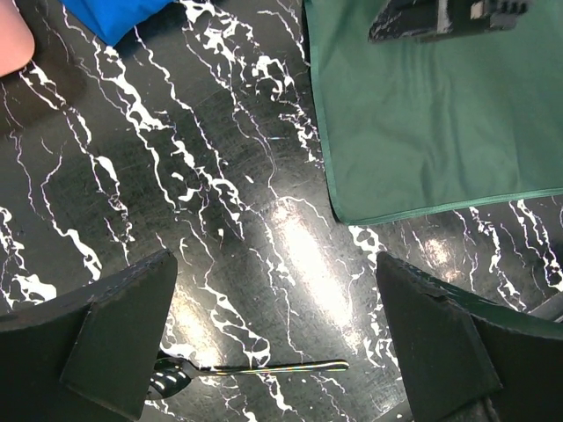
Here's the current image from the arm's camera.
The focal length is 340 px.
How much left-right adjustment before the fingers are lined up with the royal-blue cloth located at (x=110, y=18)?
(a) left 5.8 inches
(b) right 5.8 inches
a
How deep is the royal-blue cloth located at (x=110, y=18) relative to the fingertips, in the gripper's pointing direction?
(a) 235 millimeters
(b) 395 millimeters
a
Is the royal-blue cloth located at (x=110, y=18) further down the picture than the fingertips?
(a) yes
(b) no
b
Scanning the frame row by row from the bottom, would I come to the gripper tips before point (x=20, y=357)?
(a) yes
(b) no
b
